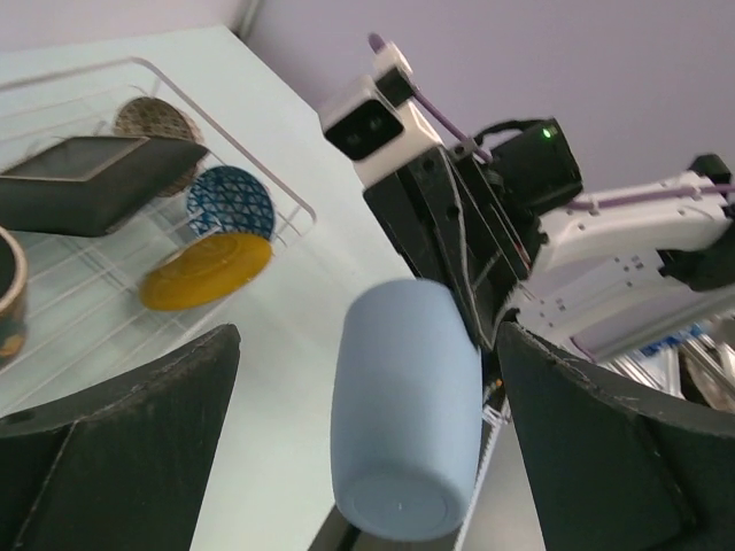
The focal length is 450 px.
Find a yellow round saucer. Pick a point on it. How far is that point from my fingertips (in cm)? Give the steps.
Where the fingertips would meet: pixel (365, 332), depth ≈ 14.9 cm
Yellow round saucer: pixel (221, 263), depth ≈ 46.5 cm
Forward = object depth − fingertip depth = 46.5 − 14.9 = 31.6 cm
Right of the fingertips ≈ -15.4 cm
Down from the fingertips ≈ -3.4 cm
Straight-line distance = √(forward² + right² + down²) = √(31.6² + (-15.4)² + (-3.4)²) = 35.3 cm
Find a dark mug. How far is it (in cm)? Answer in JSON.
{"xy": [14, 264], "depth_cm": 34.0}
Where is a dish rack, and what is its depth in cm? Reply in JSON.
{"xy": [93, 332], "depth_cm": 46.1}
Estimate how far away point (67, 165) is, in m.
0.431
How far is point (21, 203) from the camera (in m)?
0.396
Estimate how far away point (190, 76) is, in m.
0.759
